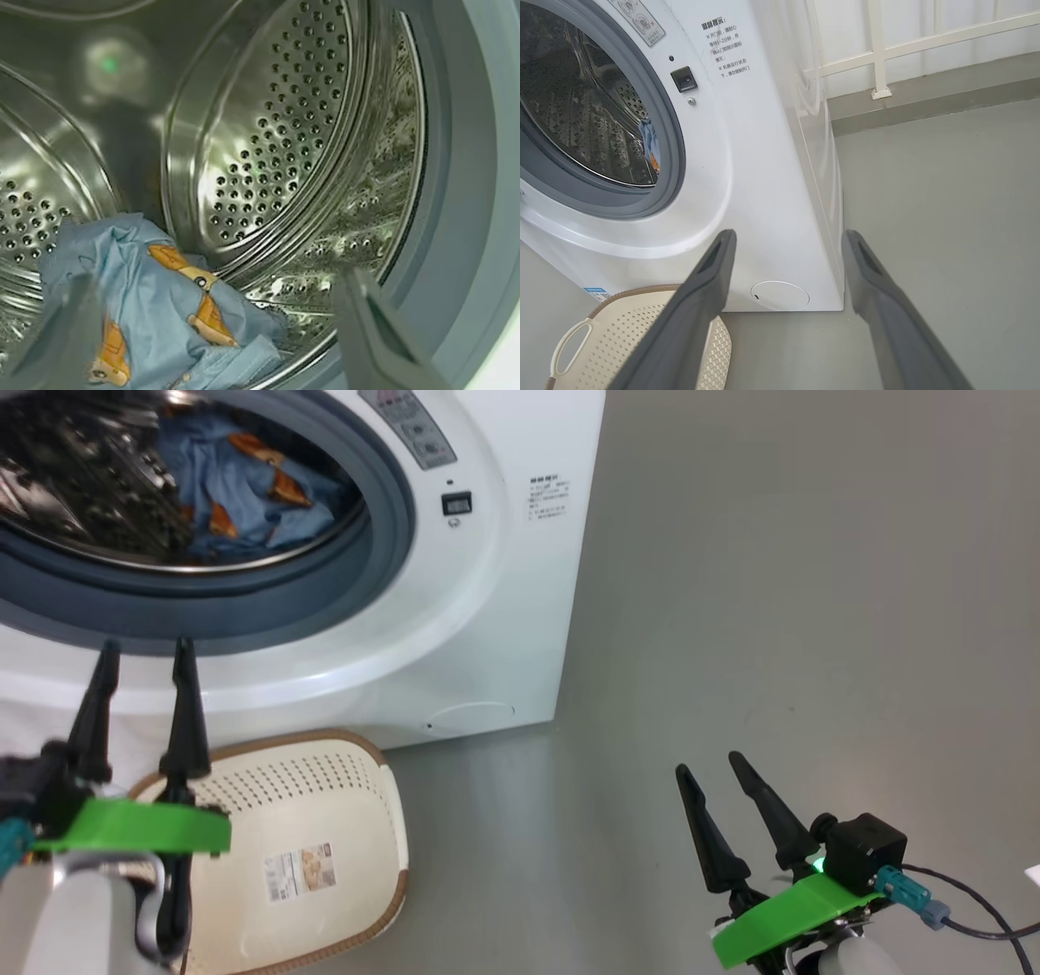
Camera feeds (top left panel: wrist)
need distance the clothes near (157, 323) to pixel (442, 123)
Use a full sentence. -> The direct distance between the clothes near (157, 323) and pixel (442, 123) works out to 20.2 centimetres.
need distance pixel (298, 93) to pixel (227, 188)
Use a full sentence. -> The direct distance between pixel (298, 93) and pixel (227, 188) works out to 10.8 centimetres.
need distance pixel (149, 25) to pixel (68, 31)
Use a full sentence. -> The direct distance between pixel (149, 25) and pixel (68, 31) works out to 6.4 centimetres.
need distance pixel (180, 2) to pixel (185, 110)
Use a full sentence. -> The direct distance between pixel (180, 2) and pixel (185, 110) works out to 9.3 centimetres.
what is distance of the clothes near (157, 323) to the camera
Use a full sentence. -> The camera sees the clothes near (157, 323) at a depth of 34.0 centimetres.
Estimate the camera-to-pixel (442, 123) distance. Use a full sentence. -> From the lens, pixel (442, 123) is about 22.5 centimetres away.
